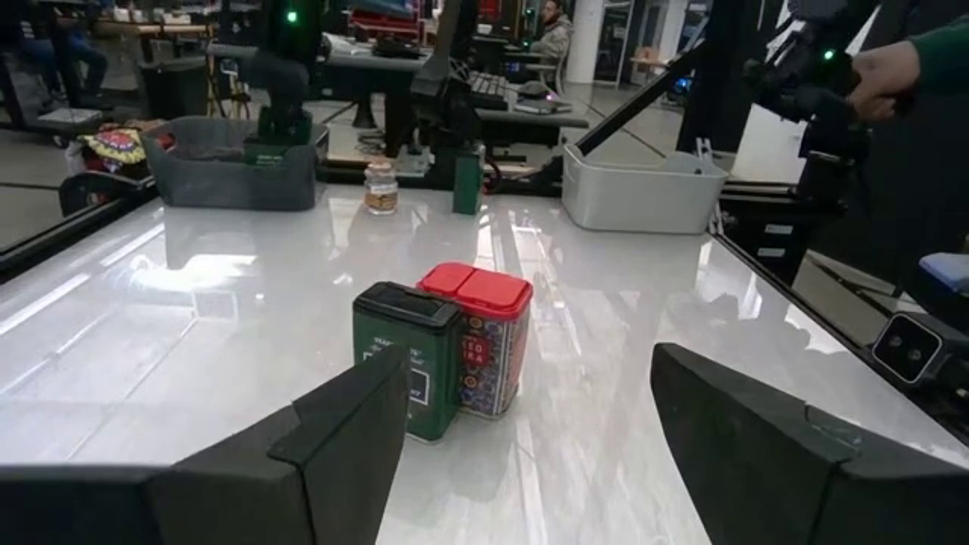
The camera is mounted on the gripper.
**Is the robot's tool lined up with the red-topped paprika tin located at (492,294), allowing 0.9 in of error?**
no

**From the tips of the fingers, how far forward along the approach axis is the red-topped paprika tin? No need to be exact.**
approximately 7 in

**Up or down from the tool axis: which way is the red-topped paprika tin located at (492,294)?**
down

